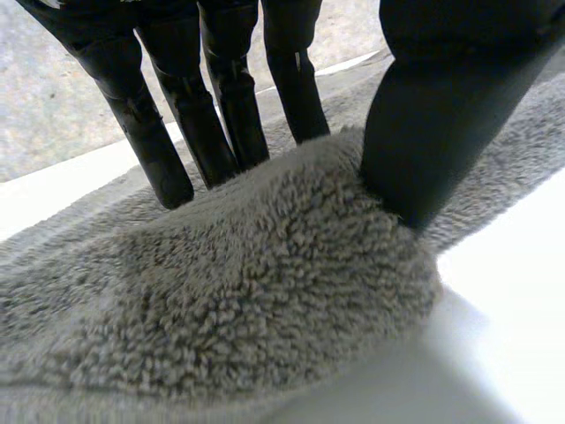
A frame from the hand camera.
In camera coordinates, the spot at pixel column 57, row 87 has a depth of 539 millimeters.
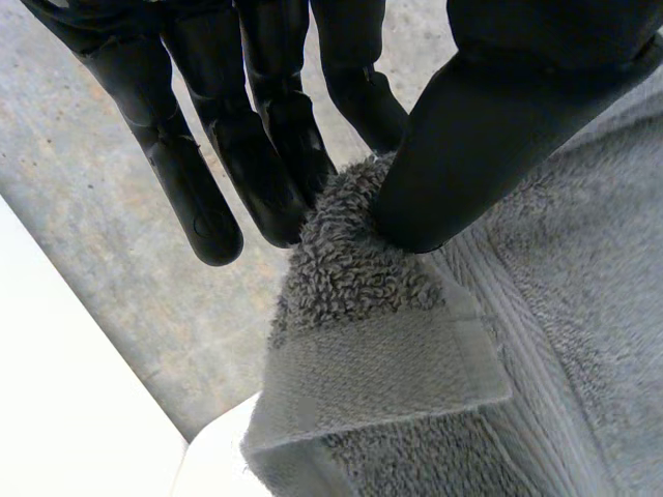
In camera coordinates, the spot at pixel column 147, row 182 has a depth of 689 millimeters.
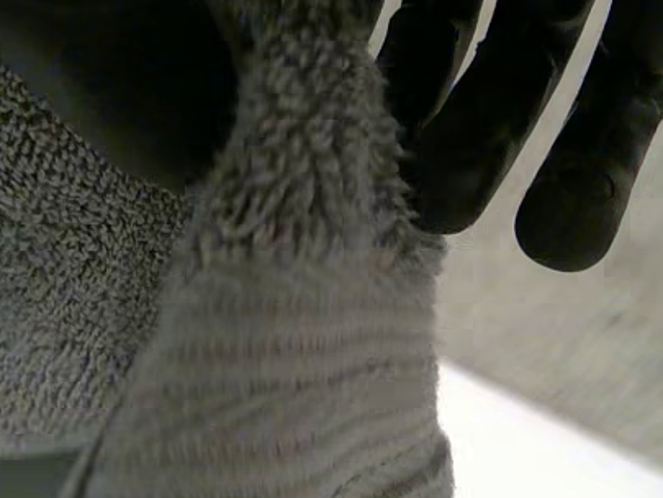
In camera coordinates, the spot at pixel column 444, row 393 has a depth of 548 millimeters.
